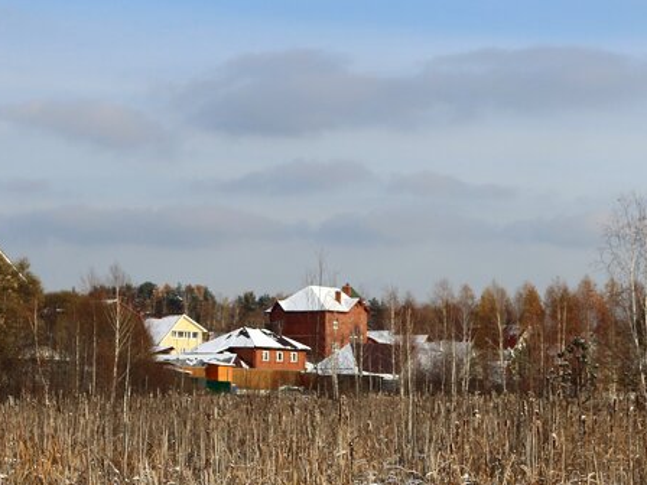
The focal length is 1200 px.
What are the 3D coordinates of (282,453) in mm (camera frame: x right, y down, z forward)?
(-279, 1440, 8120)

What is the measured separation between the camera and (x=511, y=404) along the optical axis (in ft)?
31.4

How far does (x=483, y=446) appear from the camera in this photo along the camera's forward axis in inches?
305

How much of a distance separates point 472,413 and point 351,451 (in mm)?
1412

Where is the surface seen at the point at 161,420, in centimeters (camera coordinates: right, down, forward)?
(-136, 151, 1020)

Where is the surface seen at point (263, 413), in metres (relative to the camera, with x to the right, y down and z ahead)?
(-0.62, 1.78, 12.47)

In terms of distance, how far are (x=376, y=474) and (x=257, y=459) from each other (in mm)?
829

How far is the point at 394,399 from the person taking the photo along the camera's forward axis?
11.7m

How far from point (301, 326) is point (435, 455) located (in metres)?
63.1

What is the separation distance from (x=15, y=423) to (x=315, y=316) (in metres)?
43.9

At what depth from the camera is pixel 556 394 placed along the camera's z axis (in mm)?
9884

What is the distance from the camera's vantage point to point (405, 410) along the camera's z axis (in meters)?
9.55

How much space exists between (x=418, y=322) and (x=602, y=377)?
9232 mm

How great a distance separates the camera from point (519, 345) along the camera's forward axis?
10.2 m

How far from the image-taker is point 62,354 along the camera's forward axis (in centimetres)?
2501

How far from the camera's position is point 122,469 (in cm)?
885

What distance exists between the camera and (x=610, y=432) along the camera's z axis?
306 inches
